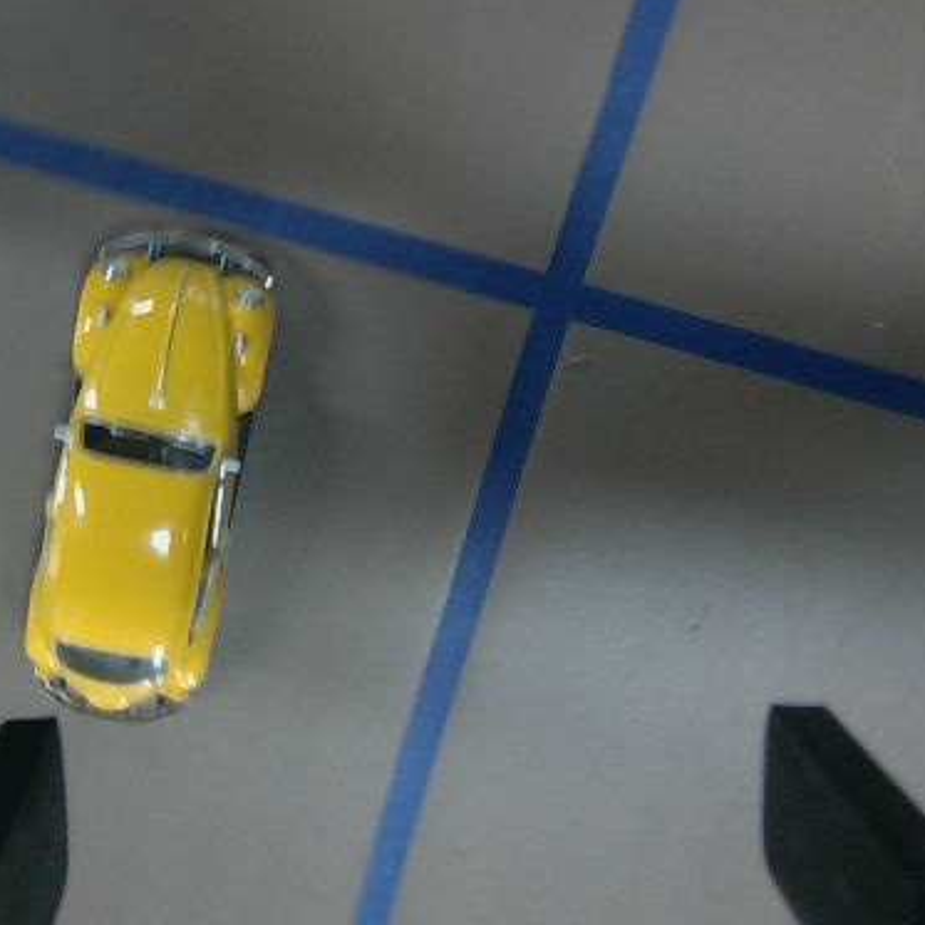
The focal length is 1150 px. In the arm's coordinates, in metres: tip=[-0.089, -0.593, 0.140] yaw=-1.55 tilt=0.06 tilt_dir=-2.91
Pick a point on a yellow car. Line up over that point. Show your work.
Yellow car: at (172, 340)
Spot straight below the gripper: (354, 461)
Gap right in the image ≈ -0.043 m
Gap up in the image ≈ 0.038 m
Image right, in the arm's axes = (cos(yaw), sin(yaw)) = (cos(-1.55), sin(-1.55)) = (0.021, -1.000)
Image up, in the arm's axes = (-sin(yaw), cos(yaw)) = (1.000, 0.021)
Move = gap right × image right + gap up × image up = -0.043 × (0.021, -1.000) + 0.038 × (1.000, 0.021) = (0.037, 0.044) m
New position = tip + move = (-0.089, -0.593) + (0.037, 0.044) = (-0.052, -0.549) m
Distance to move = √(0.037² + 0.044²) = 0.057 m
Lined up before the move (within 0.02 m)? 0.057 ≥ 0.02, so no
